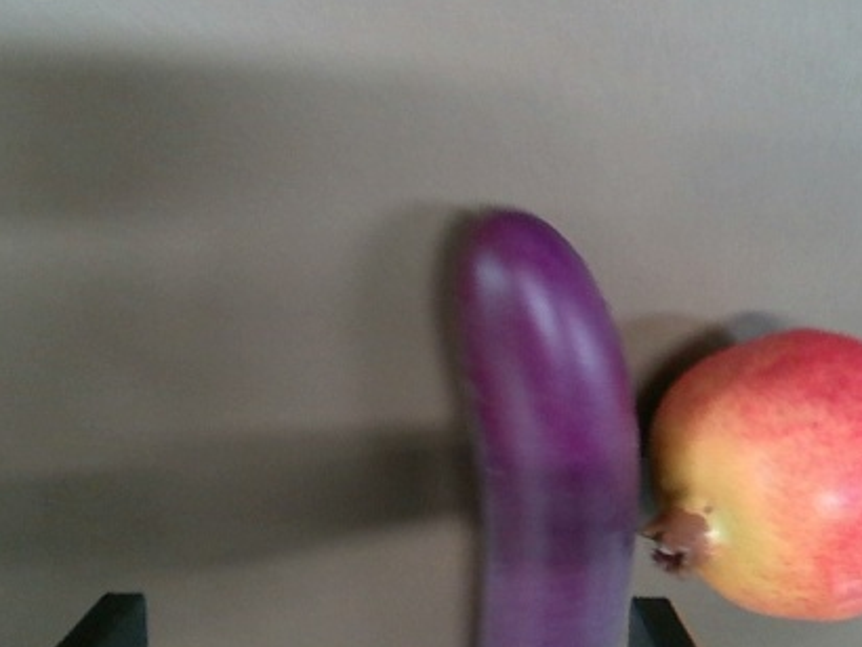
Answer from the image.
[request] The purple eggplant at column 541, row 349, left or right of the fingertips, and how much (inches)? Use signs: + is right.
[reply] 1.3
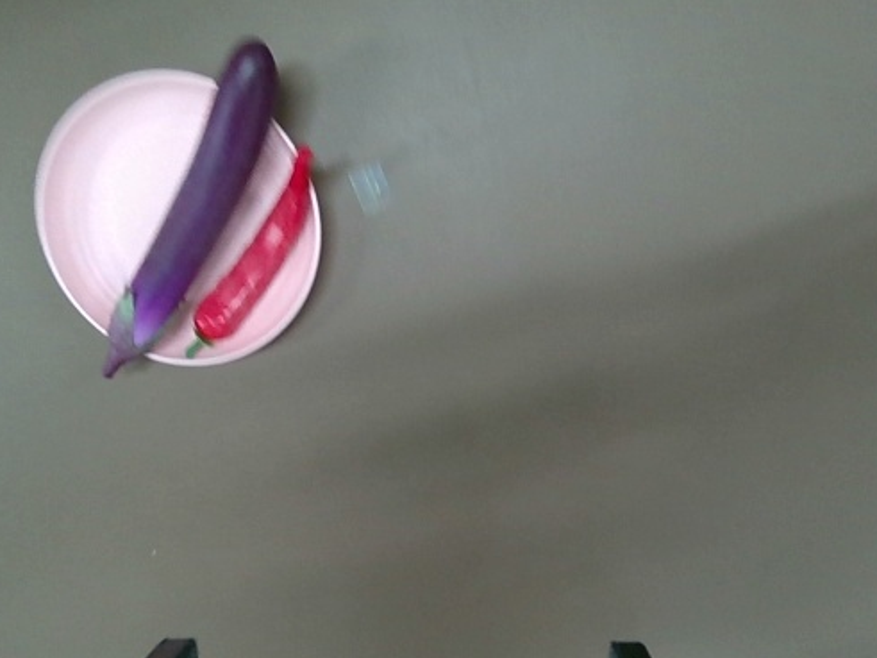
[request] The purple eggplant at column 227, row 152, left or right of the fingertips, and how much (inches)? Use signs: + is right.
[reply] -5.1
